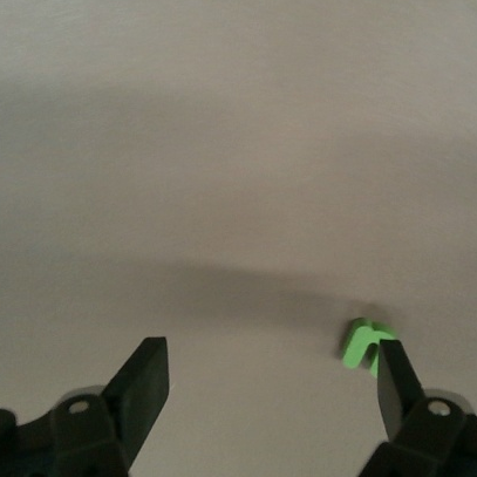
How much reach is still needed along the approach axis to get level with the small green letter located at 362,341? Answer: It's 50 mm.
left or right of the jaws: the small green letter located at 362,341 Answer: For the small green letter located at 362,341, it's right.
